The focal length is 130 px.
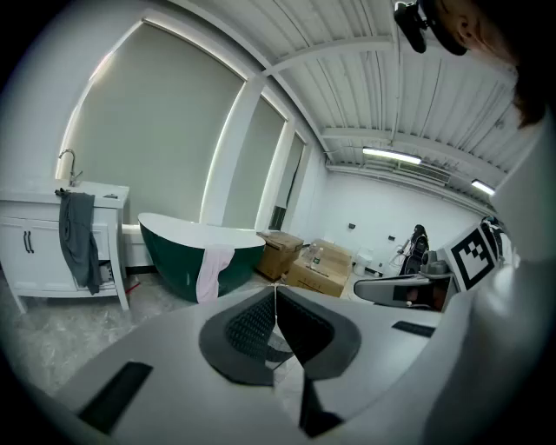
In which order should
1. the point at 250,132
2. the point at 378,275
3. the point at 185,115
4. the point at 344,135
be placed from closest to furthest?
1. the point at 185,115
2. the point at 250,132
3. the point at 344,135
4. the point at 378,275

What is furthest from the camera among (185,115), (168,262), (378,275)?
(378,275)

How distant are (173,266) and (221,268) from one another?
0.993ft

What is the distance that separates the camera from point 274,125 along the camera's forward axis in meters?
1.850

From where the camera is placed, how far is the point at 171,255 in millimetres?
609

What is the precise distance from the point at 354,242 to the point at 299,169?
2380 mm

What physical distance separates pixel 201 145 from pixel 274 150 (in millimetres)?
1222

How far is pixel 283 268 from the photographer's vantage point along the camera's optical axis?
166.0cm

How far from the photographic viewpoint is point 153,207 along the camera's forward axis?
3.293 ft

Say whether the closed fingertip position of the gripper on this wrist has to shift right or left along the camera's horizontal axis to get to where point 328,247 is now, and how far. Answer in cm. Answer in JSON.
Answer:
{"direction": "right", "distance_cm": 67.2}

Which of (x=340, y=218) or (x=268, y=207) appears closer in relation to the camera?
(x=268, y=207)

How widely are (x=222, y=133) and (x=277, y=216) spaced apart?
199.0cm

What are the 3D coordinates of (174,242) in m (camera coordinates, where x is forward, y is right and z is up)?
(0.582, -0.522, -0.100)

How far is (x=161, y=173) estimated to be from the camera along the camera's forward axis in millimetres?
980

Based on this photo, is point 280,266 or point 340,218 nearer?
point 280,266

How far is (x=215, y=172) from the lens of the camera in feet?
4.413

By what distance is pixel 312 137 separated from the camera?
2500 millimetres

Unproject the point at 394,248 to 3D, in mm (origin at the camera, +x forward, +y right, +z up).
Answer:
(2555, 2989, -631)

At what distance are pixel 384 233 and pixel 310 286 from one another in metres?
2.968

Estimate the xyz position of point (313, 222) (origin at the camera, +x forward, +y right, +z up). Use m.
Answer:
(3.677, 1.110, 0.021)

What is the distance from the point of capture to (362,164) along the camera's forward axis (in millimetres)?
2999

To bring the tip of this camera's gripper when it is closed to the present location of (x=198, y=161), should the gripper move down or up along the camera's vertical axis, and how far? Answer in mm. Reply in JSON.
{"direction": "up", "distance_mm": 729}

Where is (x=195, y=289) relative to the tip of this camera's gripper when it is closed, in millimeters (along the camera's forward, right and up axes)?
(622, -524, -388)

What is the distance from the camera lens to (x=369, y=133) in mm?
1776

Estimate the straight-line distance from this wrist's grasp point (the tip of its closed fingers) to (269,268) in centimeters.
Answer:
153.1

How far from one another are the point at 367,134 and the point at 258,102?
6.357 ft

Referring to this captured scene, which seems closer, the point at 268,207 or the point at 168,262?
the point at 168,262
